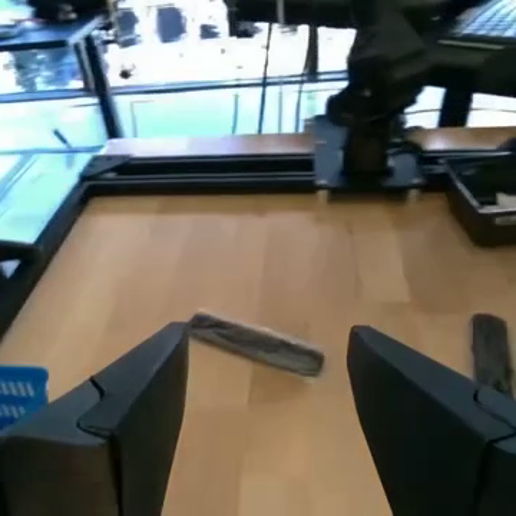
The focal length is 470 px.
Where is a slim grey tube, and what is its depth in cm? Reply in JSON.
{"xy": [257, 344], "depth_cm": 40.3}
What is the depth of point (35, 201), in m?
2.335
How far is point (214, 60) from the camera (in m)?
2.939
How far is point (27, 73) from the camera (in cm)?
312.9
